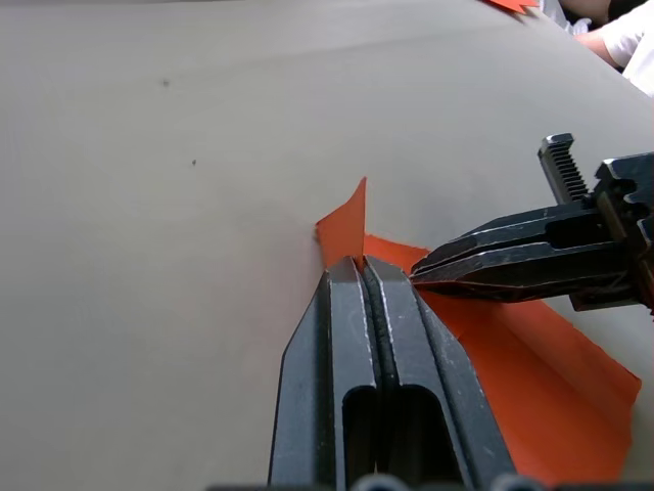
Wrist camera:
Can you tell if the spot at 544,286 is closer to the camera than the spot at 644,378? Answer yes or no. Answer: yes
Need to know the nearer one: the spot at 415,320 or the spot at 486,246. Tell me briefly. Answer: That's the spot at 415,320.
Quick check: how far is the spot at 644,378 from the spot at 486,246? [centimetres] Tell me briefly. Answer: Around 10.0 cm.
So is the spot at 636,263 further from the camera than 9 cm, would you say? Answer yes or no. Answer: yes
